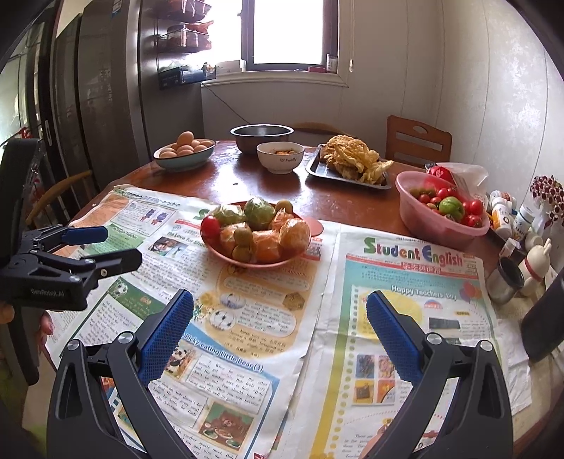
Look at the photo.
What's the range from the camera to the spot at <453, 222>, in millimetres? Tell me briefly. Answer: Close to 240 millimeters.
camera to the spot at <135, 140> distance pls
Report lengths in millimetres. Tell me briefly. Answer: About 722 millimeters.
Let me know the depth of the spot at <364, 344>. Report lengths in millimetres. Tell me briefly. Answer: About 189 millimeters.
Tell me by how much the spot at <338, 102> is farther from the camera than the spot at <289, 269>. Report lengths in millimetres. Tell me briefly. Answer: Around 818 millimeters, I think.
